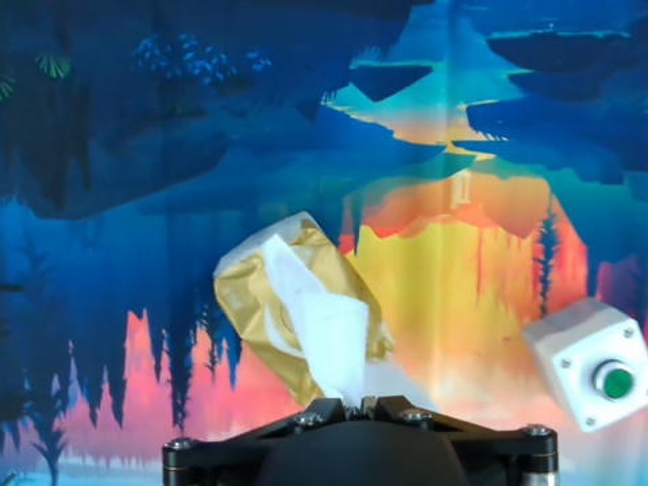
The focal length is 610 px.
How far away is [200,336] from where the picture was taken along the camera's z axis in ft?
1.674

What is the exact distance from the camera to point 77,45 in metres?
0.470

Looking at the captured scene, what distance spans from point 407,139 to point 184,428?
0.304 m

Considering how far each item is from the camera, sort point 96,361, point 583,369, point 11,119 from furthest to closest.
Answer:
point 96,361
point 11,119
point 583,369

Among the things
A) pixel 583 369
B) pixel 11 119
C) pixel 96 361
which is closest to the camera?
pixel 583 369

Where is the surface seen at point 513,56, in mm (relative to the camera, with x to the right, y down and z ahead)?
(150, -148, 478)

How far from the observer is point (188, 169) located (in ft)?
1.597

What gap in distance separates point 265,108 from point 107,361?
0.242 m

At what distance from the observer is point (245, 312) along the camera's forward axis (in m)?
0.459

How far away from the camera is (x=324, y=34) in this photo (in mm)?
472

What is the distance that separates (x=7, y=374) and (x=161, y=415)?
4.95 inches

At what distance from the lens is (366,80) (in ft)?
1.568

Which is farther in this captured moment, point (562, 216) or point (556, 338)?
point (562, 216)

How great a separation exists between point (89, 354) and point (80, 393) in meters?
0.035

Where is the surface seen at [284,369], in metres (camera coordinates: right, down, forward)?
(-0.031, 0.100, 0.482)

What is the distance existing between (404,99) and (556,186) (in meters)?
0.147

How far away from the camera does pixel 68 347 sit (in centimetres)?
50.9

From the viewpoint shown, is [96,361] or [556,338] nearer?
[556,338]

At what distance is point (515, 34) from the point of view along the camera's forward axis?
47.6cm

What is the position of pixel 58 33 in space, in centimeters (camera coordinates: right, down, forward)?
(-19.5, -15.5, 46.9)

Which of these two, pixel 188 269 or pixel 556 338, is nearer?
pixel 556 338

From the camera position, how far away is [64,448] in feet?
1.717

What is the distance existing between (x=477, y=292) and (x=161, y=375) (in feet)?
0.896
